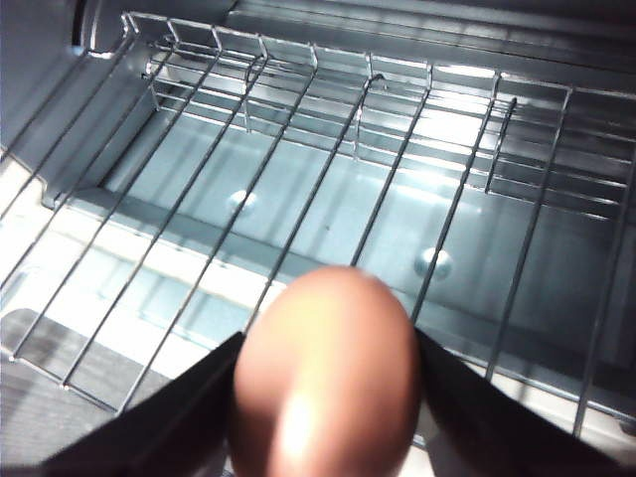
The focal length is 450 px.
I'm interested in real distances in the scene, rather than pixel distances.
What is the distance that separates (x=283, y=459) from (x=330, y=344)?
2.2 centimetres

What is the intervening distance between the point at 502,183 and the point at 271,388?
163 mm

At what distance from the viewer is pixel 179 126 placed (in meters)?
0.261

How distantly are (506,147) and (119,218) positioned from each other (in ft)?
0.615

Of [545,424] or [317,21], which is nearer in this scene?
[545,424]

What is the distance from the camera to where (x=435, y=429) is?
98 mm

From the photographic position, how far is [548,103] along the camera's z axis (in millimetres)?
211

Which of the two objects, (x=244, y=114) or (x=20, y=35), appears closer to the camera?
(x=20, y=35)

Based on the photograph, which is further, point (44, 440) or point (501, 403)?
point (44, 440)

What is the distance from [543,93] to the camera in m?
0.209

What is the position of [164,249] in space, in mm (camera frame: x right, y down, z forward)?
(-72, 6, 200)

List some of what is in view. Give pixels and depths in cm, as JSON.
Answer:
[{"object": "egg", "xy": [328, 378], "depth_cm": 8.4}]

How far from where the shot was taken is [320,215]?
218mm

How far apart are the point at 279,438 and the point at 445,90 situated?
0.613 feet

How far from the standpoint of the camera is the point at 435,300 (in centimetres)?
18.9

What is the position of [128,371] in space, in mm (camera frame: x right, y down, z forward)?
(-96, 65, 219)

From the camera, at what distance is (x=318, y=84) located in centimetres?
24.3

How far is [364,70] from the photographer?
23.5 centimetres
